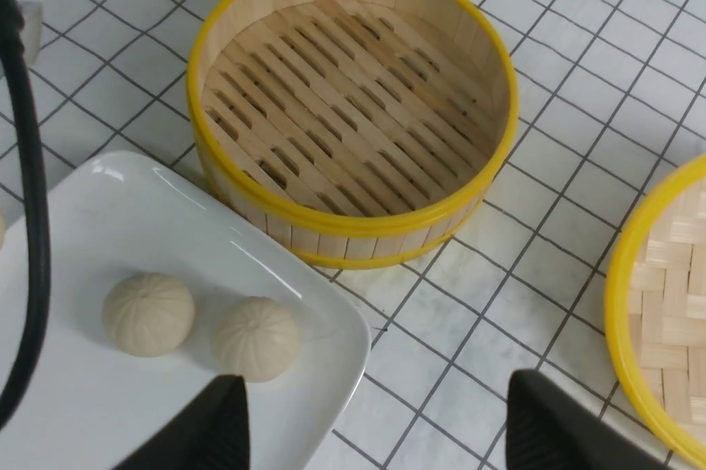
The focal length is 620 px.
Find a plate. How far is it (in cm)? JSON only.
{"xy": [137, 223], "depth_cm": 42.1}
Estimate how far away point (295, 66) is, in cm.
46.1
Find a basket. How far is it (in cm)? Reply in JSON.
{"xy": [354, 93], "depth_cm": 45.4}
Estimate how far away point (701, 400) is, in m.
0.39
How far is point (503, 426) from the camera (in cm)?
39.0
